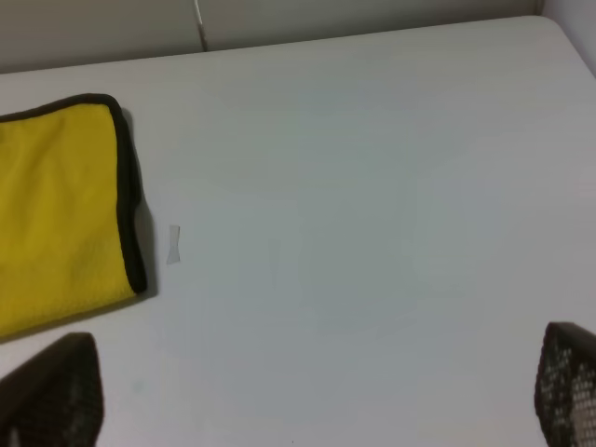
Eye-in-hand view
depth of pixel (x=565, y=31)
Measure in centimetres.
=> 59.6 cm
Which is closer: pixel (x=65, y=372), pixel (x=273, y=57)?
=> Pixel (x=65, y=372)
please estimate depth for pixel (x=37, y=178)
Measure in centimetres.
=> 47.0 cm
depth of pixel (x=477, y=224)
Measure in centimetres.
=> 43.4 cm
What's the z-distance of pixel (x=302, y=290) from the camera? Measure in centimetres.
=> 40.7 cm
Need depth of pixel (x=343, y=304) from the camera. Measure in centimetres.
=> 39.6 cm
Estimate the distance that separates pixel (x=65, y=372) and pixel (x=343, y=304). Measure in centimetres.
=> 29.9 cm
